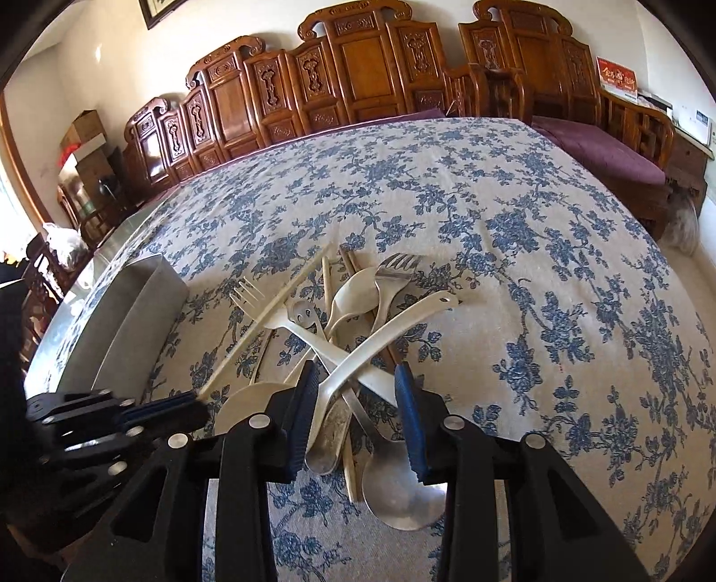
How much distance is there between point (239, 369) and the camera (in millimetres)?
190

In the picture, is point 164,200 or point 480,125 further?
point 164,200

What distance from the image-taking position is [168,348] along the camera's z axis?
8.86 inches

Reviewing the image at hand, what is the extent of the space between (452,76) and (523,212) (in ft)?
2.875

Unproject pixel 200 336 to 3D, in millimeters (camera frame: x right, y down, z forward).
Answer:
(-143, 32, 223)

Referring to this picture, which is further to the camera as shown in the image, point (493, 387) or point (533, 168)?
point (533, 168)

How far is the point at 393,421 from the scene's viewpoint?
14.2 centimetres

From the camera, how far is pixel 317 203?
1.079ft

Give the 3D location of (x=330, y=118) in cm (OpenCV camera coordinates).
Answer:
(-12.1, -84.5, 106.3)

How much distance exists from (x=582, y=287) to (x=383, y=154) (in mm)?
355

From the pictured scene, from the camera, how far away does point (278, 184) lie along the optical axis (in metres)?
0.416

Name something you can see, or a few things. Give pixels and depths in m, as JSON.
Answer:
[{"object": "metal spoon", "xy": [398, 488], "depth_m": 0.111}, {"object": "crossed cream spoon handle", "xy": [384, 336], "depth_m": 0.152}]

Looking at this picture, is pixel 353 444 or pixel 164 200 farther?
pixel 164 200

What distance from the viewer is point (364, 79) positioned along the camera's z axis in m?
0.921

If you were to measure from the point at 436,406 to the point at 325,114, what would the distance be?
132.7cm

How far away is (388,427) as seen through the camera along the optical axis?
0.140 meters

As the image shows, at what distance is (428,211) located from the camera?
26.4 cm

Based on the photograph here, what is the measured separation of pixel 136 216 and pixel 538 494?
43.13 inches
